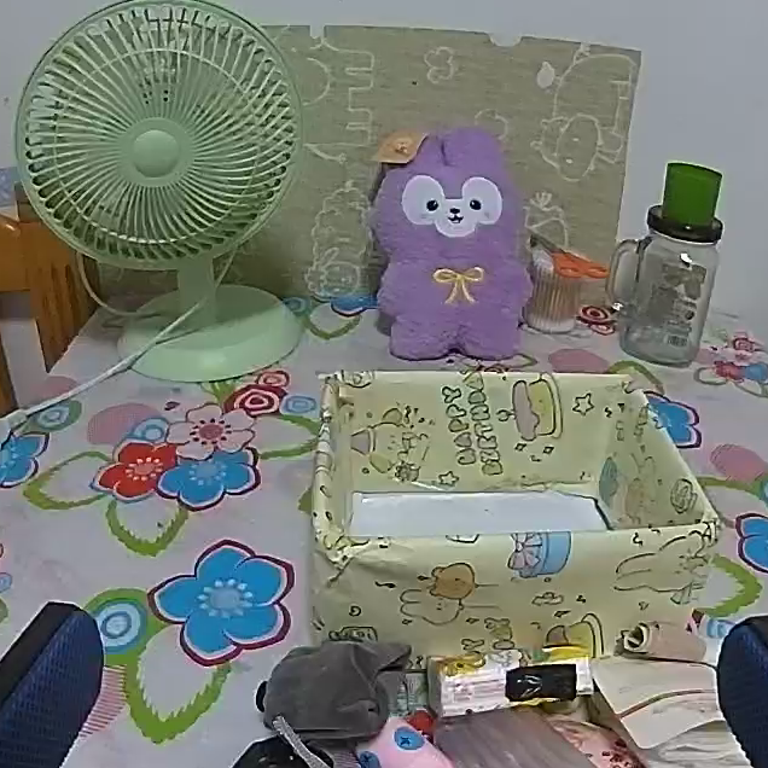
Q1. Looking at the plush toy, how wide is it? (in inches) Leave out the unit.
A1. 5.0

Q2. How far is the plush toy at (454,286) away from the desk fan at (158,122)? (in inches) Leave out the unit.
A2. 11.5

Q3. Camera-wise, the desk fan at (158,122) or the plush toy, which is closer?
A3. desk fan

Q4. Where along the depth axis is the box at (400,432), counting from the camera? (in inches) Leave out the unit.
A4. 18.3

